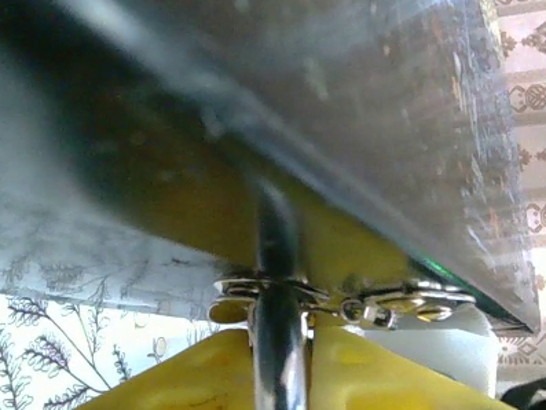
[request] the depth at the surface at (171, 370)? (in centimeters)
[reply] 7.8cm
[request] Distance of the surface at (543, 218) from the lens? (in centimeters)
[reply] 59.9cm
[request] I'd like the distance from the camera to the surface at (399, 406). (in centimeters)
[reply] 7.4cm
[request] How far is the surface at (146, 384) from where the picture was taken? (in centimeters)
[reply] 7.4cm
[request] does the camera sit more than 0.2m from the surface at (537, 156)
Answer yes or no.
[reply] yes
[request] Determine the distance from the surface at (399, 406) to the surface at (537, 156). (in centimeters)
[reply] 61.2cm
